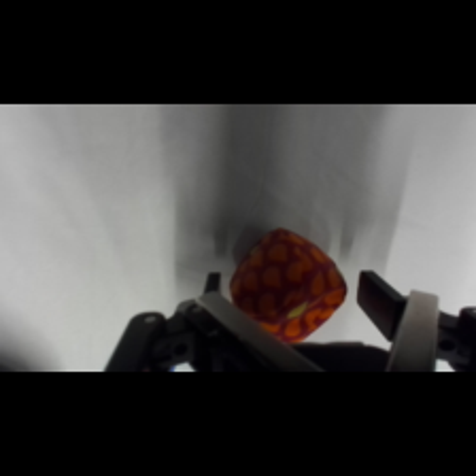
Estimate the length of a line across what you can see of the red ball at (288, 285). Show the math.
Actual size ≈ 5.8 cm
Edge pixels: (249, 254), (329, 318)
Size in pixels = sqrt((329 - 249)^2 + (318 - 254)^2) = 102 px
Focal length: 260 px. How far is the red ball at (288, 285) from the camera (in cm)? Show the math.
Distance from the camera = focal length * actual size / size in pixels = 260 * 5.8 / 102 = 14.8 cm
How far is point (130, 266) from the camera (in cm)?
17.7
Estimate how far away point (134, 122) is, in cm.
15.5
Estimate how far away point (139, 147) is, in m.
0.159
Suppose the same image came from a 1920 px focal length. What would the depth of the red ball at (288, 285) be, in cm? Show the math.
Distance from the camera = focal length * actual size / size in pixels = 1920 * 5.8 / 102 = 109.2 cm
